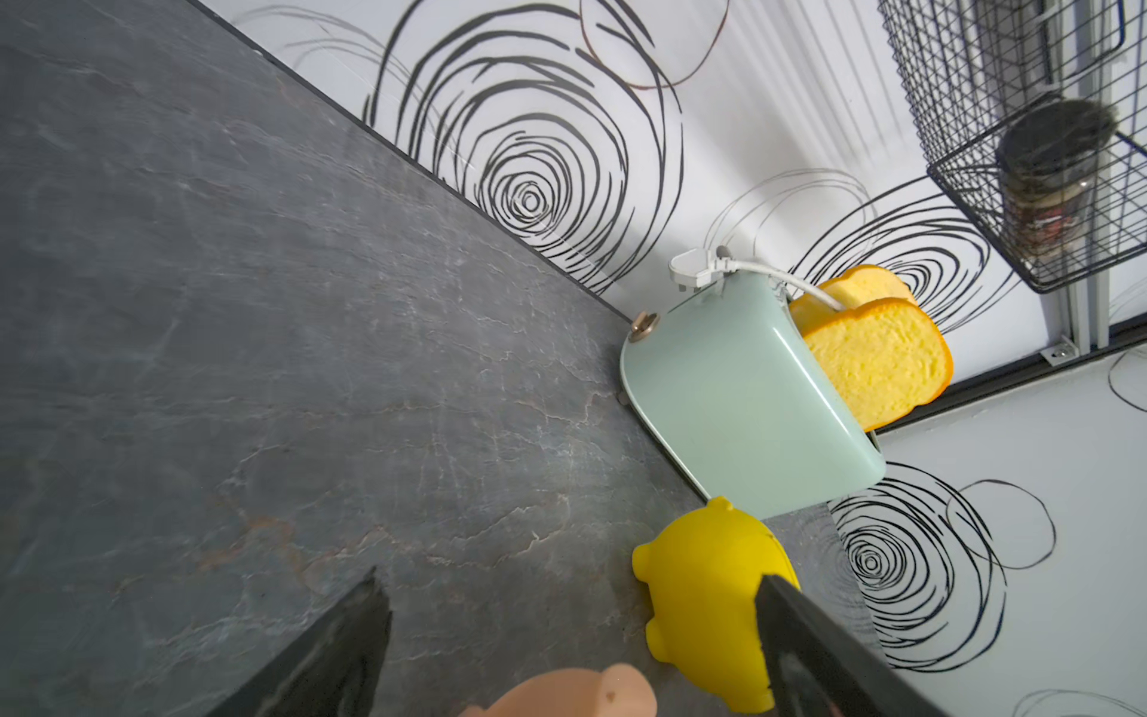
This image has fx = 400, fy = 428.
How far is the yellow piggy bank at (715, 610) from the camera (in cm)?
25.9
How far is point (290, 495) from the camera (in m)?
0.184
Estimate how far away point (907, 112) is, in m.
0.382
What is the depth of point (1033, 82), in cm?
32.2
